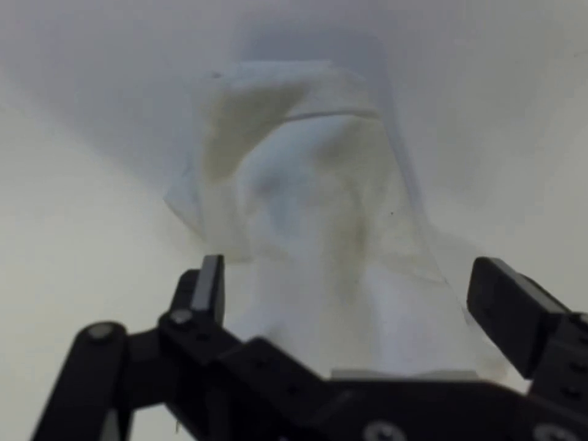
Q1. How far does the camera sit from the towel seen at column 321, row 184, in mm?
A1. 206mm.

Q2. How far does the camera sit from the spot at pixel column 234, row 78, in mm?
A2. 191mm.

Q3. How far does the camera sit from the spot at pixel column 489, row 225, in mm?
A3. 247mm.

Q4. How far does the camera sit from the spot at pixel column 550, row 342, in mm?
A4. 106mm.

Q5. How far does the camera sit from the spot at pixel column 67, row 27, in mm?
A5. 202mm.

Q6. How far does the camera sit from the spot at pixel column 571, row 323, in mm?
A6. 122mm.

